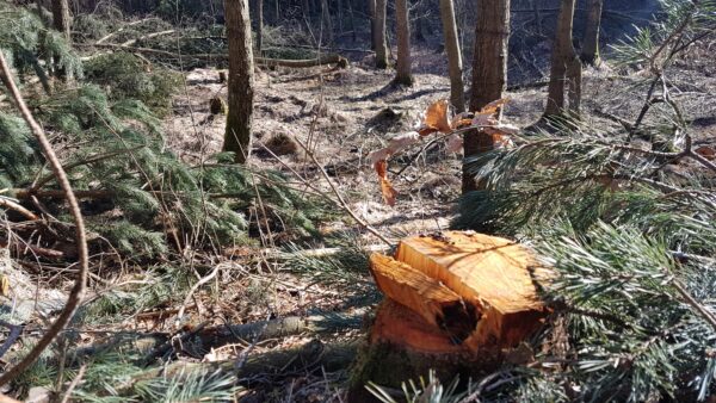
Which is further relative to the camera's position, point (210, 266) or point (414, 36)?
point (414, 36)

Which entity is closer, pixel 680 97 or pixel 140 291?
pixel 680 97

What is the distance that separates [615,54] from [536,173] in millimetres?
476

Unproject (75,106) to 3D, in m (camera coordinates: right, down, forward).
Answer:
(-2.10, -0.71, 5.26)

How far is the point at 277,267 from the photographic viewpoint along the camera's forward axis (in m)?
4.14

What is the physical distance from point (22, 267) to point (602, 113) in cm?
349

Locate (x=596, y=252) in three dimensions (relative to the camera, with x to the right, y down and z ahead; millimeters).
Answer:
(492, 105, 1459)

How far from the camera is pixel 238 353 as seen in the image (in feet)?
10.1

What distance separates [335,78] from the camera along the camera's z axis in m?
13.1

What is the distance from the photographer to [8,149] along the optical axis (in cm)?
479

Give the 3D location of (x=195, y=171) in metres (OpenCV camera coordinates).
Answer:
(-1.18, -0.22, 5.12)

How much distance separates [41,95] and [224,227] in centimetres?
209

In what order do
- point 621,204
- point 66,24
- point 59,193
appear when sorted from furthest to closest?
1. point 66,24
2. point 59,193
3. point 621,204

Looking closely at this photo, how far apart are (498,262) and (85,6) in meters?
16.4

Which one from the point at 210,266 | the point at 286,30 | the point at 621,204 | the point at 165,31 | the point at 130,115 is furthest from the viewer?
the point at 286,30

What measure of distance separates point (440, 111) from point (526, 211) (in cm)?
45

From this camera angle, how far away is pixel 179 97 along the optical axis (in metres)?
9.77

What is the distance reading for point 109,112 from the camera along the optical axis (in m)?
5.30

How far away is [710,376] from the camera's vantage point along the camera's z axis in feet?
4.58

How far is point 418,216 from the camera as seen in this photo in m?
6.18

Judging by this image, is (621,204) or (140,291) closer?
(621,204)

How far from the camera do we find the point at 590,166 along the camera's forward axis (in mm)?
2301

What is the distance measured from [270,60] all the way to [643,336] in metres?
11.7
